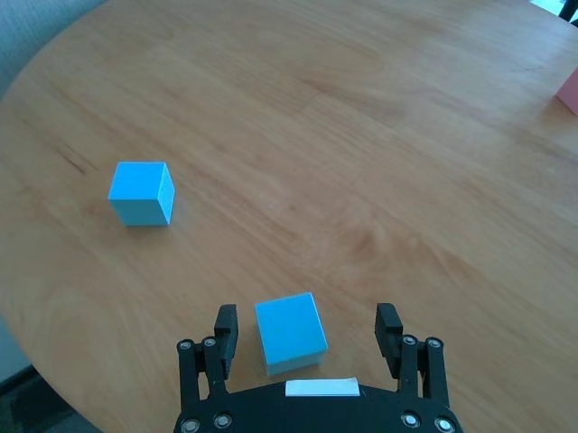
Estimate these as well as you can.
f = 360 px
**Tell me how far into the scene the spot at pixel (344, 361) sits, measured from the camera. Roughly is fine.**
0.19 m

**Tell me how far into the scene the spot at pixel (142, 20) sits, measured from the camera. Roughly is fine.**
0.38 m

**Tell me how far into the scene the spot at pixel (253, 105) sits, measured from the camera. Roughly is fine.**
0.31 m

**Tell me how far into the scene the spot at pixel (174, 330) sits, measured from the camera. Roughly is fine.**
0.20 m

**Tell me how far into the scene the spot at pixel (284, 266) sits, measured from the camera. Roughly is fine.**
0.22 m

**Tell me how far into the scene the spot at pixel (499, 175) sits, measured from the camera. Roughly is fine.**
0.27 m

